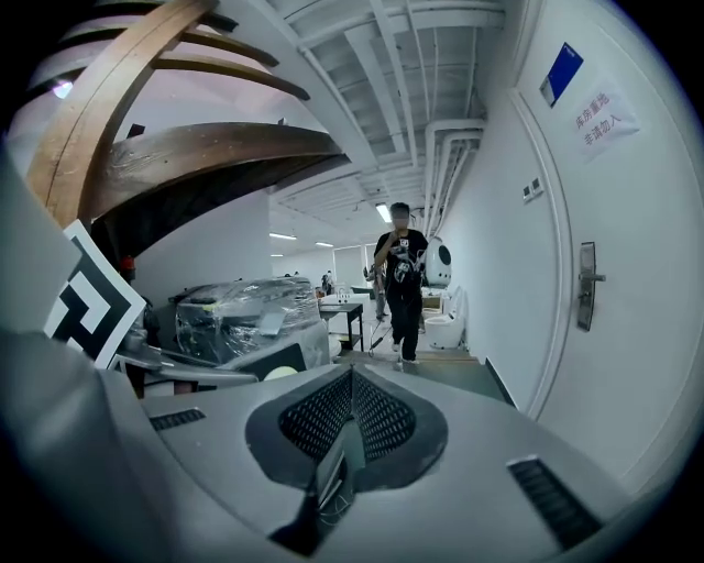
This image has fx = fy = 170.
1. Is the spot at [460, 221] nearer to the camera than the spot at [210, 203], or the other way round?
the spot at [210, 203]
2. The spot at [290, 332] or the spot at [480, 312], farther from camera?
the spot at [480, 312]
3. what depth is the spot at [301, 206] at
3.11 meters
4. How far does the camera sit from the spot at [293, 192]?
2.23 meters
5. Range to the spot at [243, 276]?
1.76 meters
